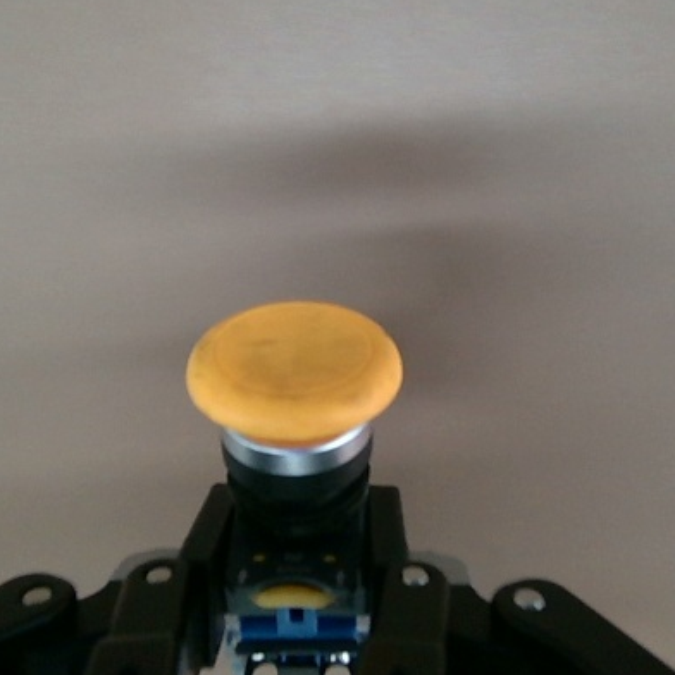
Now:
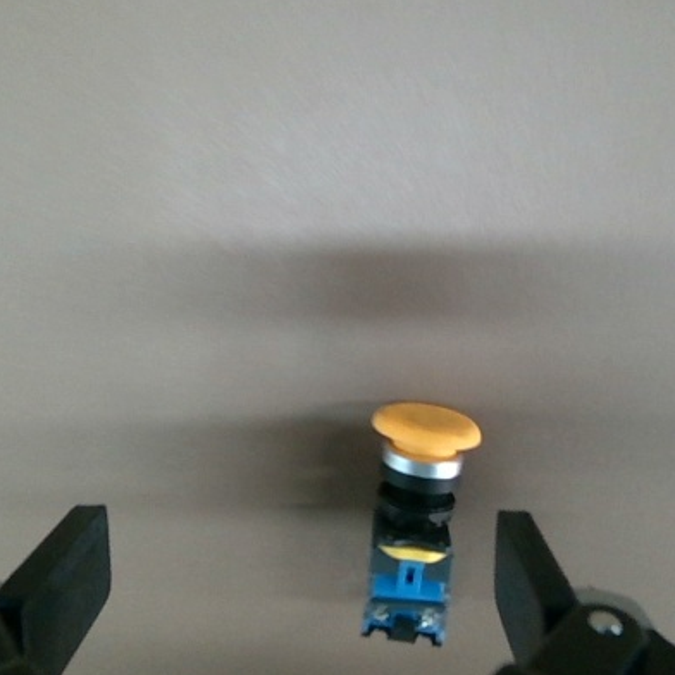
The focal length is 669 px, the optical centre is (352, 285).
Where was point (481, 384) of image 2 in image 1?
out of view
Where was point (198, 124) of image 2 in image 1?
[440, 78]
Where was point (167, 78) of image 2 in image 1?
[411, 39]
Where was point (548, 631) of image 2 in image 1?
on the gripper
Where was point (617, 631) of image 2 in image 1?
on the gripper
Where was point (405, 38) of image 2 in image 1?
out of view
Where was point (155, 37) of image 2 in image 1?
[399, 4]
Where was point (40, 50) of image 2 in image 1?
[297, 25]
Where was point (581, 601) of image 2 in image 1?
on the gripper
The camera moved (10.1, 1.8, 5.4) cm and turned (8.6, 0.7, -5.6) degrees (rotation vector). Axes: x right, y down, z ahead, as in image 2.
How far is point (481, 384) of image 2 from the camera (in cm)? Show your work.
Match in image 1: out of view, so can't triangulate
Depth by eye ≈ 25.8 cm
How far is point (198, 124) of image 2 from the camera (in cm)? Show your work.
Match in image 1: (440, 78)
Lens distortion: small
Corrected for the turn = (440, 78) rotated by (-8.6, -0.7, 5.6) degrees = (443, 193)
Shift in x = 443 − 198 = 245 px
Pixels from centre = 443 − 352 = 91 px
Depth = (focal length × move right − pixels from centre × move ahead) / shift = (669 × 10.1 − 91 × 5.4) / 245 = (6756.9 − 491.4) / 245 = 6265.5 / 245 = 25.6 cm
